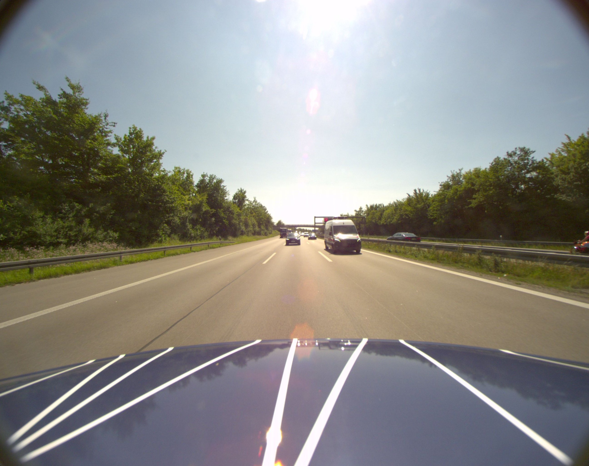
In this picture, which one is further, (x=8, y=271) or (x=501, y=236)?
(x=501, y=236)

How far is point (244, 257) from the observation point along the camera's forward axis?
50.3 ft

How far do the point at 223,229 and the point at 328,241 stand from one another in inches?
1089

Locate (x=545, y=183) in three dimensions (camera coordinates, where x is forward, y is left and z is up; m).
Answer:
(24.82, -29.92, 6.23)

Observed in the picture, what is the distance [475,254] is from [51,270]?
716 inches

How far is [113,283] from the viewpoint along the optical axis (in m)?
7.72

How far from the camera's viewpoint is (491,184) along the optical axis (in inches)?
1138

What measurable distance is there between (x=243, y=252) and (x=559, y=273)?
17660 mm

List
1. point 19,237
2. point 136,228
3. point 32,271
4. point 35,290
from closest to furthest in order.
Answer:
point 35,290
point 32,271
point 19,237
point 136,228

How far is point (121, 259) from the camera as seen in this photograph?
12.0 metres

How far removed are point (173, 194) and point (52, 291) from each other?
19.3m

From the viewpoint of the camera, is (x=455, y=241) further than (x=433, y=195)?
No

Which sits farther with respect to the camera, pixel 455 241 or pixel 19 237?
pixel 455 241

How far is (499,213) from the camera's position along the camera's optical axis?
2888 centimetres

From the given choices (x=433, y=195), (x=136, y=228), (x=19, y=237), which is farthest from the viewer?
(x=433, y=195)

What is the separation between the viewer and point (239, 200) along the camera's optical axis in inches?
2438

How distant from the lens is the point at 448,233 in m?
41.0

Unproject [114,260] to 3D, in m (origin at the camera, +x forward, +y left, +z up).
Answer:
(13.35, 11.71, -1.62)

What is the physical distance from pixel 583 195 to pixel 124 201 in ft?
142

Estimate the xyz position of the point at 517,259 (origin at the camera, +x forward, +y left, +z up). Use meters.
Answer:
(6.98, -7.49, -0.82)

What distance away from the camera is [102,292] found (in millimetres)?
6421

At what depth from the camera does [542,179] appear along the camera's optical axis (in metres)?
25.3

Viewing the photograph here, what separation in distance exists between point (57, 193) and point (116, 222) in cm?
446
